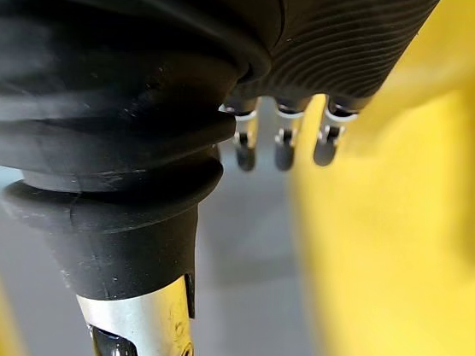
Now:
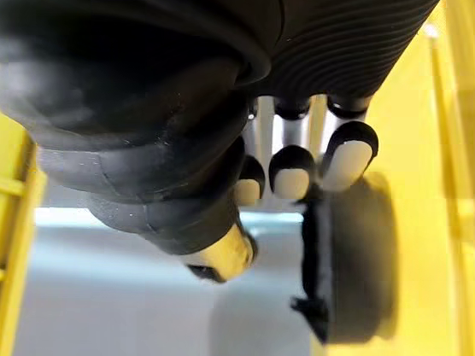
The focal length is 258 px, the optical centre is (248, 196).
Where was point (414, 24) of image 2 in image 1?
on the gripper
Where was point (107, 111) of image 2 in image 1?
on the gripper
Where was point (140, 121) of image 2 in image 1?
on the gripper
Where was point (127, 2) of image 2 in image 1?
on the gripper
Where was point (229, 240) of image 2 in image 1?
on the gripper
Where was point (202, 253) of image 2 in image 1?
on the gripper
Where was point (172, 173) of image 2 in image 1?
on the gripper
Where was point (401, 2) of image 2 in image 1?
on the gripper
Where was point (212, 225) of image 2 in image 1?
on the gripper
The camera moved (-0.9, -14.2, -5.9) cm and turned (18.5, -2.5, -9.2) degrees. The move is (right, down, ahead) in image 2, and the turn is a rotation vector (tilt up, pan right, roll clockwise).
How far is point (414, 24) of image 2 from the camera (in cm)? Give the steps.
Match in image 1: it moves with the camera, so can't triangulate
Depth by eye ≈ 7.1 cm
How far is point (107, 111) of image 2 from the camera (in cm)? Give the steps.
Match in image 1: it moves with the camera, so can't triangulate
Depth by eye ≈ 4.3 cm
